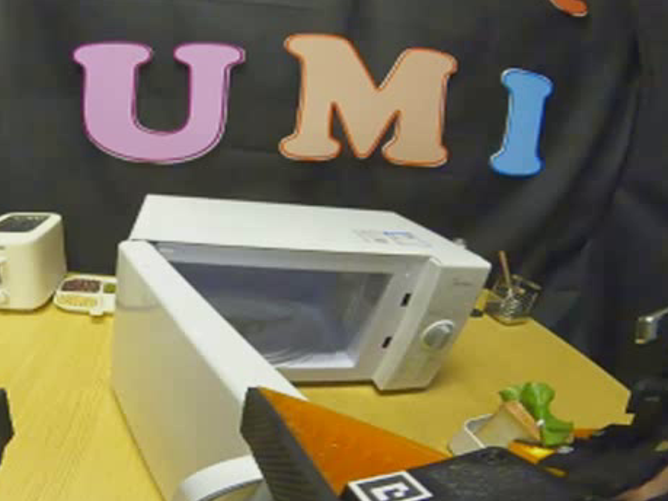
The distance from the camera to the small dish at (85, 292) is 747 mm.
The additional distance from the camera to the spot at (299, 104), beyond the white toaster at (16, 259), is 253 mm.
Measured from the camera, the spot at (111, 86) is 726 mm away.
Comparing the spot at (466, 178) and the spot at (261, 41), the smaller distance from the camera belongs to the spot at (261, 41).
